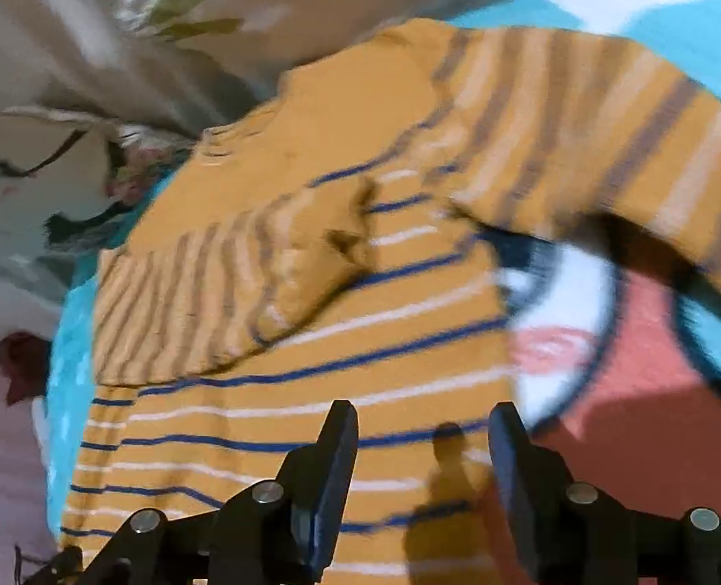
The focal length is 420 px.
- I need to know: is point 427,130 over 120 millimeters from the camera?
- Yes.
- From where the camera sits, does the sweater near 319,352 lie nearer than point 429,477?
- No.
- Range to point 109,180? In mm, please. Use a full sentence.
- The camera is separated from point 109,180 by 447 millimeters.
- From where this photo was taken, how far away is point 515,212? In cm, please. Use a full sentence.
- The distance between the lens and point 515,212 is 17.8 centimeters.
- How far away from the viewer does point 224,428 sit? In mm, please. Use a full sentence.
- From where the picture was taken, point 224,428 is about 248 millimeters away.
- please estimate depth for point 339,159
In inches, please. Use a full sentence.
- Along the camera's viewing axis, point 339,159 is 10.5 inches out.
